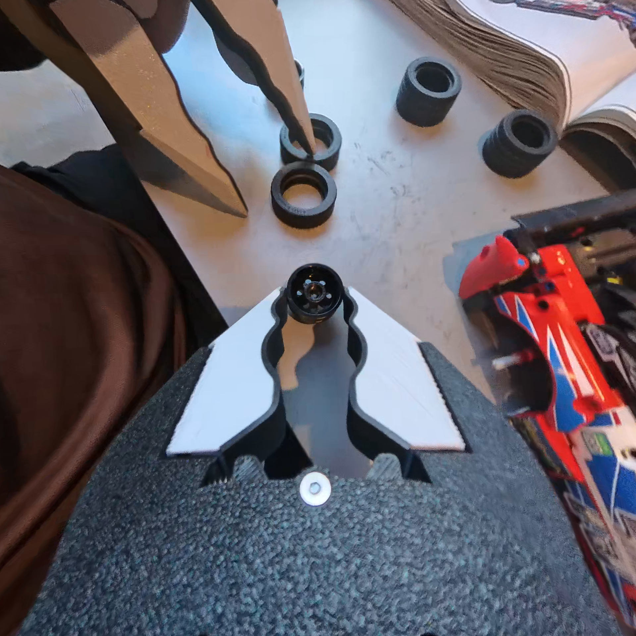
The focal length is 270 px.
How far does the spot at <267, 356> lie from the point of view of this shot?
9.2 cm.
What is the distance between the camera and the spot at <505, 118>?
19.2 cm.
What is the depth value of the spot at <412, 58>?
23.1 cm.
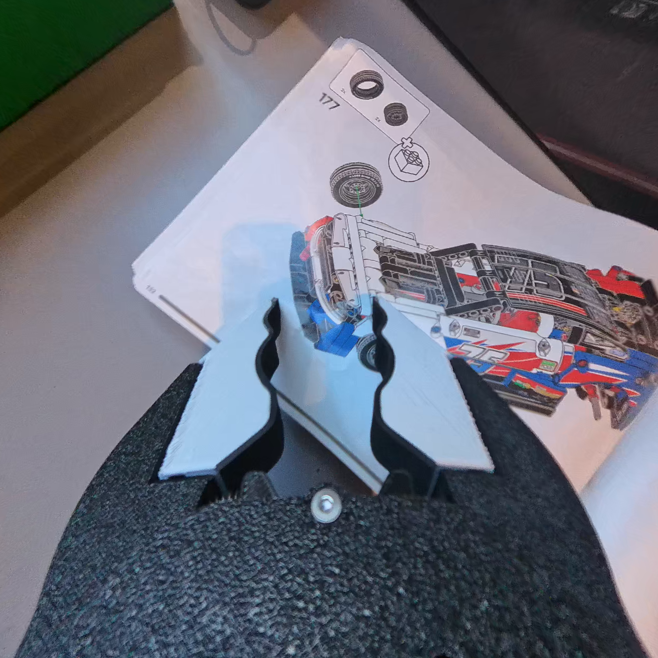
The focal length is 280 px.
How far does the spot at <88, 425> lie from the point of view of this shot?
15.7 cm.
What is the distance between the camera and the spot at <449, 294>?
13.8 cm.
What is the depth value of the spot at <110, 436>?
15.6 cm.
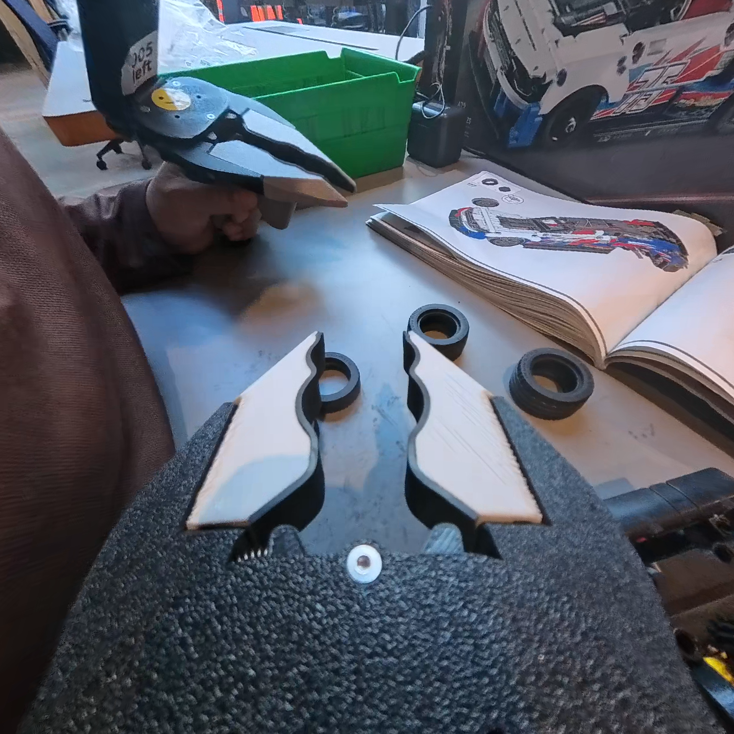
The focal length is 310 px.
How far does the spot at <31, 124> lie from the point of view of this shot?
317.6 cm.
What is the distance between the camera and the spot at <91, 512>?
11.6 cm.
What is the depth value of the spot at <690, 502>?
11.8 cm.
